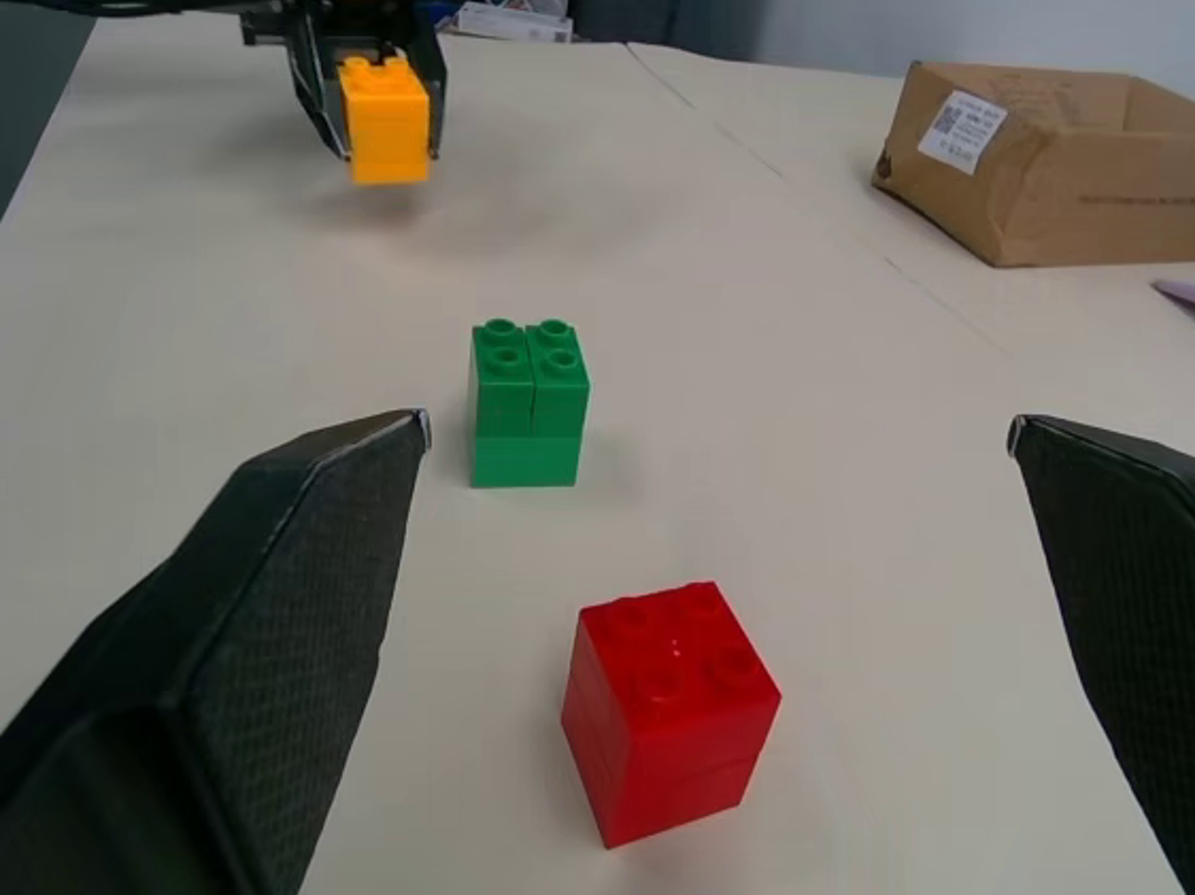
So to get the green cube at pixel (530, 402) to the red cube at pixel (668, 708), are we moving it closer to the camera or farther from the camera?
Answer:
closer
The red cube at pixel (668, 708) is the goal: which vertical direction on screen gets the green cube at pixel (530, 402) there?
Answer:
down
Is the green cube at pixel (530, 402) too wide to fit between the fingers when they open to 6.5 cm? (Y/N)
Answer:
N
